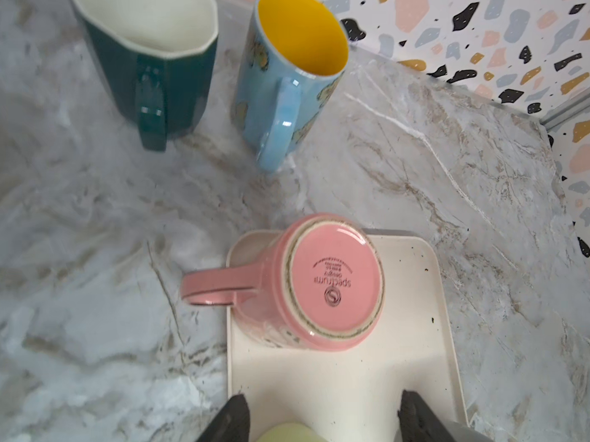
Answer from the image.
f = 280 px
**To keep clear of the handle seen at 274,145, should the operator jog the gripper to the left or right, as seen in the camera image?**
right

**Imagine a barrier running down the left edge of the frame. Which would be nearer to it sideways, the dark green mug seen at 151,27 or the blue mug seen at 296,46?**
the dark green mug

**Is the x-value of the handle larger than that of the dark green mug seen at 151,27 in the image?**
yes

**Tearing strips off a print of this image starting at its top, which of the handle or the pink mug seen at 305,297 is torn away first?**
the handle

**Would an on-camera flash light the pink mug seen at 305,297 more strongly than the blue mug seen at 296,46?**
yes

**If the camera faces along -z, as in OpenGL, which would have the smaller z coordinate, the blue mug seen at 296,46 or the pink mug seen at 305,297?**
the blue mug

